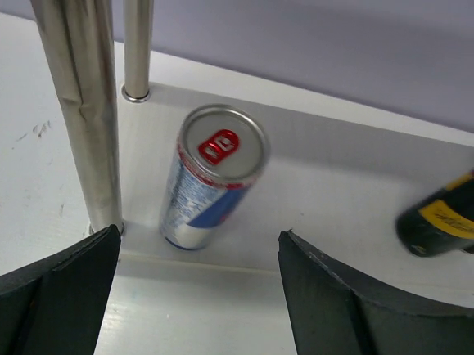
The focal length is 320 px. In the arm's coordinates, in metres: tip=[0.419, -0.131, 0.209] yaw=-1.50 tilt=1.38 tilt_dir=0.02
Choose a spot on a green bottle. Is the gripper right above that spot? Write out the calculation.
Green bottle: at (436, 226)
Where the gripper would land: (158, 306)
Gap right in the picture ≈ 0.238 m
Gap up in the picture ≈ 0.062 m
Picture right, in the arm's axes = (cos(yaw), sin(yaw)) = (cos(-1.50), sin(-1.50)) = (0.071, -0.997)
Picture up, in the arm's axes = (-sin(yaw), cos(yaw)) = (0.997, 0.071)
Move = gap right · picture right + gap up · picture up = 0.238 · (0.071, -0.997) + 0.062 · (0.997, 0.071) = (0.079, -0.233) m
New position = tip + move = (0.419, -0.131) + (0.079, -0.233) = (0.498, -0.364) m
Distance to move = √(0.079² + (-0.233)²) = 0.246 m
Lined up (within 0.02 m)? 0.246 ≥ 0.02, so no
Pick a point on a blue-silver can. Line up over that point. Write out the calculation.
Blue-silver can: at (222, 147)
Where the gripper would land: (158, 306)
Gap right in the picture ≈ 0.012 m
Gap up in the picture ≈ 0.052 m
Picture right, in the arm's axes = (cos(yaw), sin(yaw)) = (cos(-1.50), sin(-1.50)) = (0.071, -0.997)
Picture up, in the arm's axes = (-sin(yaw), cos(yaw)) = (0.997, 0.071)
Move = gap right · picture right + gap up · picture up = 0.012 · (0.071, -0.997) + 0.052 · (0.997, 0.071) = (0.053, -0.008) m
New position = tip + move = (0.419, -0.131) + (0.053, -0.008) = (0.472, -0.139) m
Distance to move = √(0.053² + (-0.008)²) = 0.054 m
Lined up before the move (within 0.02 m)? 0.054 ≥ 0.02, so no
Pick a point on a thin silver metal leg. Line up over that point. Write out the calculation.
Thin silver metal leg: at (133, 14)
Where the gripper would land: (158, 306)
Gap right in the picture ≈ -0.054 m
Gap up in the picture ≈ 0.196 m
Picture right, in the arm's axes = (cos(yaw), sin(yaw)) = (cos(-1.50), sin(-1.50)) = (0.071, -0.997)
Picture up, in the arm's axes = (-sin(yaw), cos(yaw)) = (0.997, 0.071)
Move = gap right · picture right + gap up · picture up = -0.054 · (0.071, -0.997) + 0.196 · (0.997, 0.071) = (0.192, 0.068) m
New position = tip + move = (0.419, -0.131) + (0.192, 0.068) = (0.611, -0.063) m
Distance to move = √(0.192² + 0.068²) = 0.204 m
Lined up before the move (within 0.02 m)? 0.204 ≥ 0.02, so no
